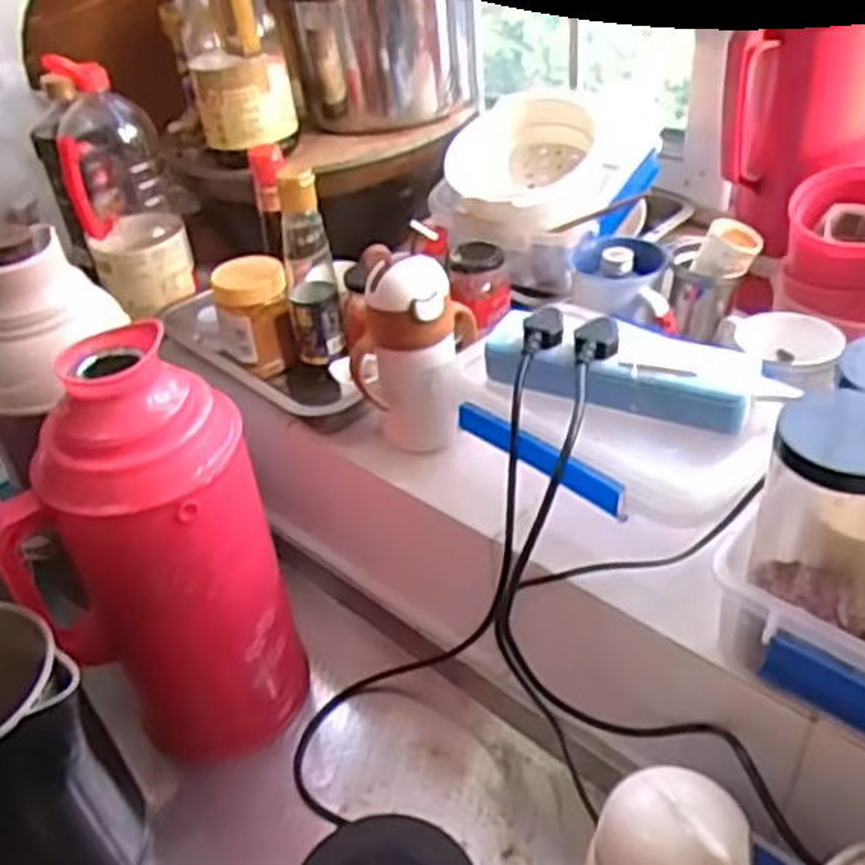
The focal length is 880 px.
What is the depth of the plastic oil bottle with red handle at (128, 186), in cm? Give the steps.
Opposite edges: (54, 53), (156, 315)
Real size ≈ 28.6 cm
Size in the image = √((156 - 54)² + (315 - 53)²) = 281 px
Distance = focal length · real size / size in the image = 880 · 28.6 / 281 = 89.6 cm
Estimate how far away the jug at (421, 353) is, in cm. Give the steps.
Opposite edges: (434, 258), (395, 445)
Real size ≈ 15.9 cm
Size in the image = √((434 - 395)² + (445 - 258)²) = 191 px
Distance = focal length · real size / size in the image = 880 · 15.9 / 191 = 73.3 cm
